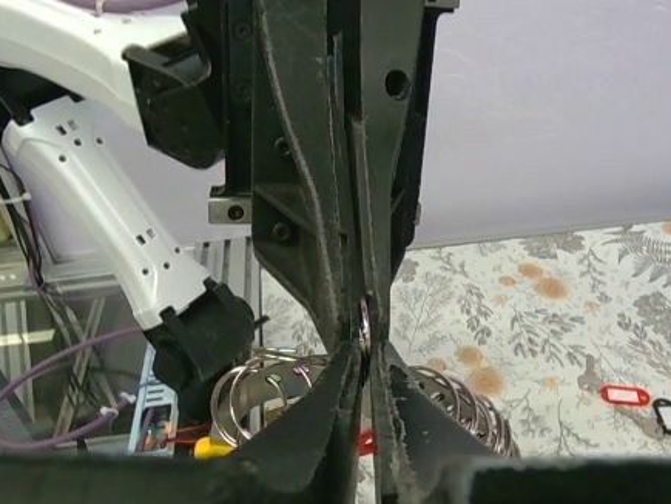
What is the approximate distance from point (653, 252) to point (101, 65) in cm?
70.5

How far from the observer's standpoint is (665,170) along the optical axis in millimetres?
866

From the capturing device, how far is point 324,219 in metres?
0.16

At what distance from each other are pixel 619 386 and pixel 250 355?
1.253 feet

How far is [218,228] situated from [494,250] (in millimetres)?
384

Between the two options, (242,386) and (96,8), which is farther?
(242,386)

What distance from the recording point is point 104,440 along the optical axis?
23.85 inches

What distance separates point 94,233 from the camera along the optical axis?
1.664ft

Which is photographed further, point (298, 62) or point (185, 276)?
point (185, 276)

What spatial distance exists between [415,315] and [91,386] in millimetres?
371

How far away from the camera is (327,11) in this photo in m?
0.18

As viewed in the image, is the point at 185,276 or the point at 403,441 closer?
the point at 403,441

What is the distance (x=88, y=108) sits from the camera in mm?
508

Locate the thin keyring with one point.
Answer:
(364, 315)

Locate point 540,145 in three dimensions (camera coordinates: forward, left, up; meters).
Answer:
(0.825, -0.284, 0.147)

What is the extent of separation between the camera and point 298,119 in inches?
6.89

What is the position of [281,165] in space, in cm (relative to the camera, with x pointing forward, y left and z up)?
(20.5, 1.8, 2.9)

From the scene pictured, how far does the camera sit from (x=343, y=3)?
186mm
